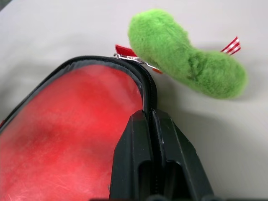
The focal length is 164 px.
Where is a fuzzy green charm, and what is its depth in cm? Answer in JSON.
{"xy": [184, 56], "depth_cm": 8.8}
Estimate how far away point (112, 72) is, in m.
0.126
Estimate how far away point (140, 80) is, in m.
0.107
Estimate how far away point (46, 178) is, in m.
0.107
